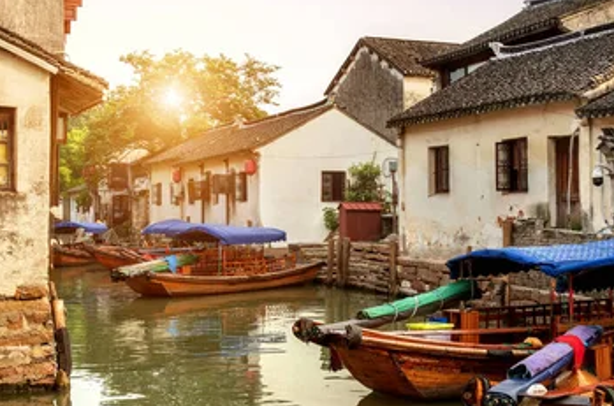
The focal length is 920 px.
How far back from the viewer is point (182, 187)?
120 feet

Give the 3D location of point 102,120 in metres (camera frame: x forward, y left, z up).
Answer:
(38.40, 8.45, 3.42)

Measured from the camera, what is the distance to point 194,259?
2391cm

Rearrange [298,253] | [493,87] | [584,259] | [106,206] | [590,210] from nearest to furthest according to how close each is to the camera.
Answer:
[584,259] → [590,210] → [493,87] → [298,253] → [106,206]

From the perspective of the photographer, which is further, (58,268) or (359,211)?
(58,268)

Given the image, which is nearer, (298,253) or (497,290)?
(497,290)

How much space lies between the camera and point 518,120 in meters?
19.0

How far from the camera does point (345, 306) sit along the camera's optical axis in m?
20.9

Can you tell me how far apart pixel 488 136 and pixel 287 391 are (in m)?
9.56

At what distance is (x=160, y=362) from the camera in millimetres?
14203

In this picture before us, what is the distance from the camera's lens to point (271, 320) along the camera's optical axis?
18.8m

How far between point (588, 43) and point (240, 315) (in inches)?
376

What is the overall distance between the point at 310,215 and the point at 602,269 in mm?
19425

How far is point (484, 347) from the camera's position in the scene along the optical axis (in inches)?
419

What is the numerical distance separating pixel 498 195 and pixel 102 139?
23.1 m

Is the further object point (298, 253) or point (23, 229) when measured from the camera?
point (298, 253)

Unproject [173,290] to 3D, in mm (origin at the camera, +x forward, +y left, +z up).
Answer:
(22224, 3218, -2121)

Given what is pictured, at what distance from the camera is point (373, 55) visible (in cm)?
3149

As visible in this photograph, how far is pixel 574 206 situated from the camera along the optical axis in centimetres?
1825

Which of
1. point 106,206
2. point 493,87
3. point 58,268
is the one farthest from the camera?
point 106,206

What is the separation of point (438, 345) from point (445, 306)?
6.40 feet

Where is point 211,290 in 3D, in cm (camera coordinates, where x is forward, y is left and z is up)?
(2288, 236, -219)

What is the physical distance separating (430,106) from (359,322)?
10.9 meters
